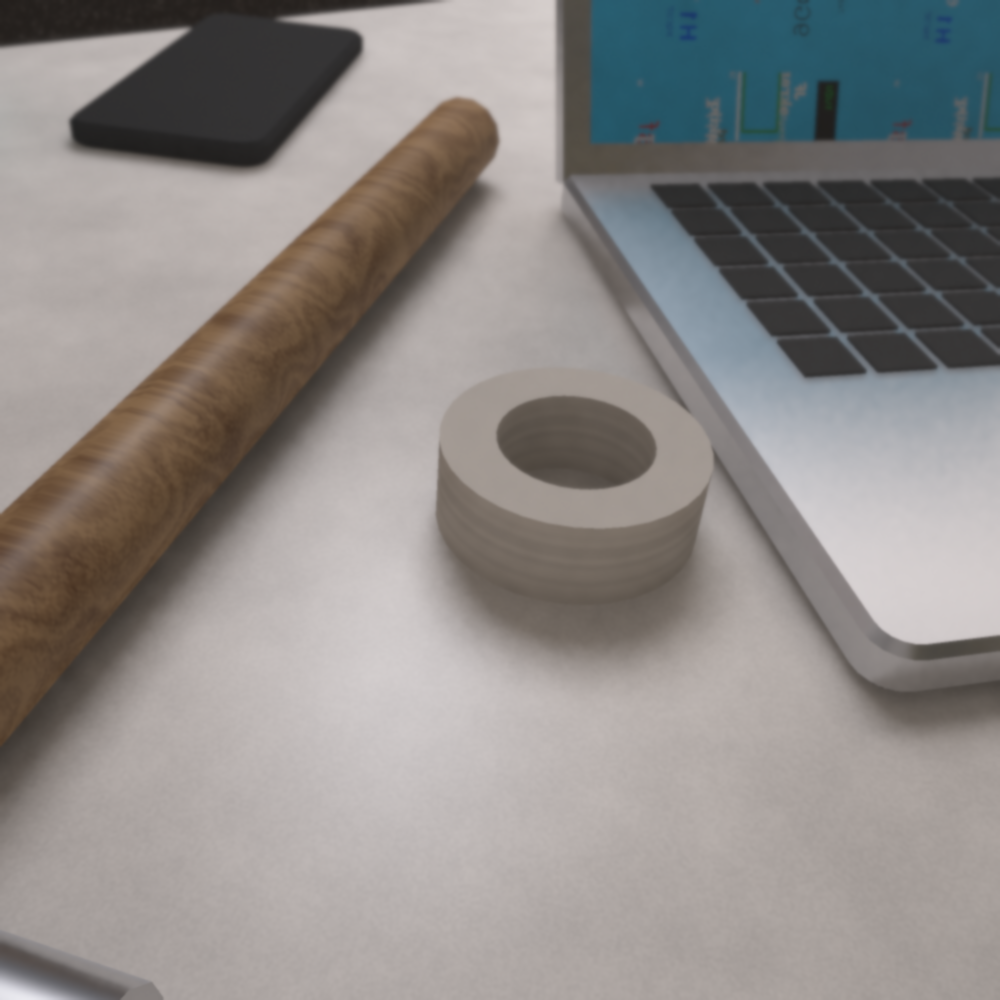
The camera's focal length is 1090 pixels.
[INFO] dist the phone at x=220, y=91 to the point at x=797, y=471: 27 cm
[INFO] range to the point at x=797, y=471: 23 cm
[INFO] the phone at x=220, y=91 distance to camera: 39 cm
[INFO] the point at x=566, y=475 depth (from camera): 24 cm
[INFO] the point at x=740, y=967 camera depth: 15 cm
